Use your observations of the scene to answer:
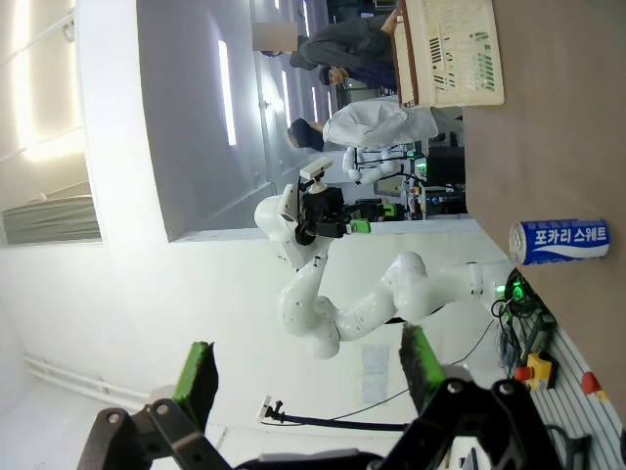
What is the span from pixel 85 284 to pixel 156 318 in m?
0.767

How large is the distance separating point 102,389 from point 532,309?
12.567 feet

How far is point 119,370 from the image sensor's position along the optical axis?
9.324 feet

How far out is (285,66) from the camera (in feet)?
15.073

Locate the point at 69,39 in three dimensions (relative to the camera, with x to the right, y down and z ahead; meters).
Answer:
(-2.200, -1.824, 2.247)

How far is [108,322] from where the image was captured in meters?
2.638

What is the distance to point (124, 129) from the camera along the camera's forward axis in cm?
202.2

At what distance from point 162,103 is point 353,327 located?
2.045 meters

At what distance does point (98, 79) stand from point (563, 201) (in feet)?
8.547

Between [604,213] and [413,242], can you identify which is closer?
[604,213]

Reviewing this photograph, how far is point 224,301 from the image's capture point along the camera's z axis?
2.308m

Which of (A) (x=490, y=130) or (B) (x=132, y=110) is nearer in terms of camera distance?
(A) (x=490, y=130)

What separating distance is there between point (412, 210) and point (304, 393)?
1.897 m

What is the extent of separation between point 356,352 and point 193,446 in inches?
91.99

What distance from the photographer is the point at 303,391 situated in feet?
8.203

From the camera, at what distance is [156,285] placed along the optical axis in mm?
2381

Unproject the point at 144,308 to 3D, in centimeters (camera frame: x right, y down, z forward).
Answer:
(-131.4, 52.3, 248.7)

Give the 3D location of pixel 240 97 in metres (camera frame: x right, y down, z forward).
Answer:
(-0.791, -1.556, 3.530)

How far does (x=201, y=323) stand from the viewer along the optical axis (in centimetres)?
241.9

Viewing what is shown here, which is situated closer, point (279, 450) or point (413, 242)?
point (413, 242)

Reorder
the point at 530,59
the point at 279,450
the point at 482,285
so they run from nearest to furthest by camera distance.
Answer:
the point at 530,59
the point at 482,285
the point at 279,450

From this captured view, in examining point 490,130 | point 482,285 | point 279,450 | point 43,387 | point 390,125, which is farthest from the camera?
point 43,387

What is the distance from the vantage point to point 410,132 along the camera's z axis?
1.893 meters
